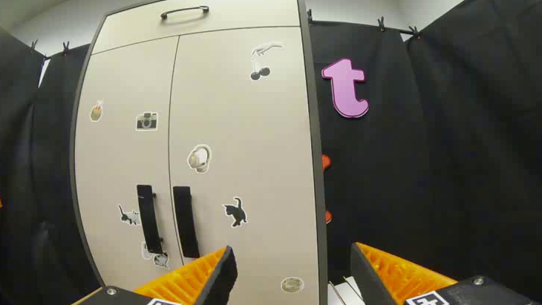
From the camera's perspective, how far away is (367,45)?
3.161ft

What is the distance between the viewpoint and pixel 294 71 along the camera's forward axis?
427mm

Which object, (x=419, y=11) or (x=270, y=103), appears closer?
(x=270, y=103)

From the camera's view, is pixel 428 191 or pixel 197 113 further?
pixel 428 191

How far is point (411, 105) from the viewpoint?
924 mm

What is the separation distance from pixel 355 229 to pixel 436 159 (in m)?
0.510

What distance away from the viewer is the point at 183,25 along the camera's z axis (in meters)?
0.452

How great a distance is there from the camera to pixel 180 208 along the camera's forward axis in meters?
0.377

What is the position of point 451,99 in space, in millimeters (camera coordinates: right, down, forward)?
(774, -252, 787)

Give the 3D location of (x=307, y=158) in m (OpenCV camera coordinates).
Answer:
(0.064, 0.012, 0.410)

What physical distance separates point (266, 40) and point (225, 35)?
0.092 m

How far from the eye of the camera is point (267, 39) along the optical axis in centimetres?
43.8

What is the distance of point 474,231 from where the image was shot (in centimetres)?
65.4

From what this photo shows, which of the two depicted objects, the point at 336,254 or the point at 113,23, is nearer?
the point at 113,23

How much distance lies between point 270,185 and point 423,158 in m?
0.836

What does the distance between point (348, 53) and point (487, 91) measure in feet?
2.135

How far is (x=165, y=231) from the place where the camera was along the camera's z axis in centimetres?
40.9
